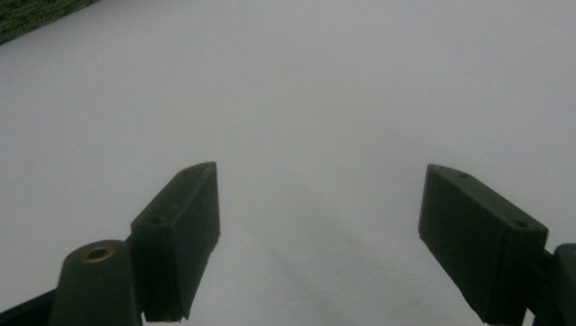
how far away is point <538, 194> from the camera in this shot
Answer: around 20.0 cm
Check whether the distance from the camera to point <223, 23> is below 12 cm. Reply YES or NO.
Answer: NO
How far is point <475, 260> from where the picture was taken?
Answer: around 7.5 cm
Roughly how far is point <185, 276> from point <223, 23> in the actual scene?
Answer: around 28.2 cm
